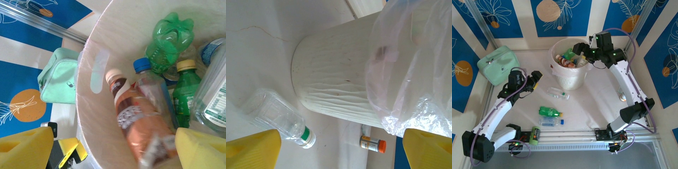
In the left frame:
Input: Tell me which is closer to the gripper: the green bottle at column 171, row 35 or the brown-orange labelled bottle at column 141, row 123.
Output: brown-orange labelled bottle
